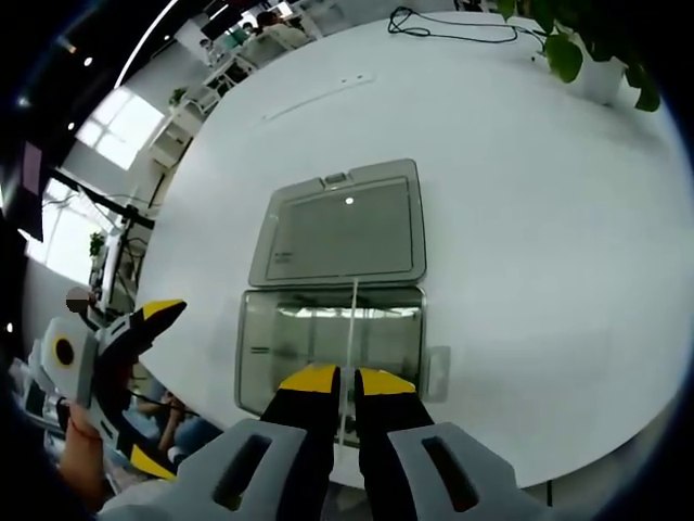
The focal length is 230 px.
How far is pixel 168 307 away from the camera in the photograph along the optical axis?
0.161 m

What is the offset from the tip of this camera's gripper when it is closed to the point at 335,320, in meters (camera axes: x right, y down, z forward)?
(-0.015, -0.013, 0.076)

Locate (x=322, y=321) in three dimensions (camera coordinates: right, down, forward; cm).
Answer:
(-2.3, 5.2, 20.7)

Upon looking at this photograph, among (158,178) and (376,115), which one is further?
(158,178)

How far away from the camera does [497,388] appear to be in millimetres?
130

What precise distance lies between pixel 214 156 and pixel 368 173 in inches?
18.87

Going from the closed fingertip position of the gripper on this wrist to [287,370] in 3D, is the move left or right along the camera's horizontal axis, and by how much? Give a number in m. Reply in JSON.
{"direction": "left", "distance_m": 0.063}

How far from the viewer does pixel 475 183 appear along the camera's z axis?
0.185 metres

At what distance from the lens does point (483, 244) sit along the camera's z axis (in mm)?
169

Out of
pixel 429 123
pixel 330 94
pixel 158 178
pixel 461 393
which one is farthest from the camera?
pixel 158 178

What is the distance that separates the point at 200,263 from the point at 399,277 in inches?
13.12

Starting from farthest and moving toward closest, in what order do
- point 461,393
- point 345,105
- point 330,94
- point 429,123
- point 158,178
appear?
1. point 158,178
2. point 330,94
3. point 345,105
4. point 429,123
5. point 461,393

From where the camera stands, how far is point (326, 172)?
0.266 metres

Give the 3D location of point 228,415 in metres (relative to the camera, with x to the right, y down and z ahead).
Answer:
(-0.154, 0.193, 0.221)

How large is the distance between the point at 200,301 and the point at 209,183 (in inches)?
10.48

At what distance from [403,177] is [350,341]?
150mm

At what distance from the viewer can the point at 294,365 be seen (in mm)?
205

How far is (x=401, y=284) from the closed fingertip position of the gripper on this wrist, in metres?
0.062

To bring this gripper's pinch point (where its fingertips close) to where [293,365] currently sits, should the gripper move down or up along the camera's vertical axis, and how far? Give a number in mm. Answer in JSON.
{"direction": "down", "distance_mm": 35}

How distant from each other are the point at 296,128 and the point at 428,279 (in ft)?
1.069

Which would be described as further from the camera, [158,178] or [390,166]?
[158,178]

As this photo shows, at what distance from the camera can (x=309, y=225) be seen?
0.713 ft

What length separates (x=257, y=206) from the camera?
302mm

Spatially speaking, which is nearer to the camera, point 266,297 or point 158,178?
point 266,297

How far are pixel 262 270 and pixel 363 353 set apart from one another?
0.122m

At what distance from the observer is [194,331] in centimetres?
29.0

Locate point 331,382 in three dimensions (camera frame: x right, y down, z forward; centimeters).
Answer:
(-0.7, 5.1, 9.2)
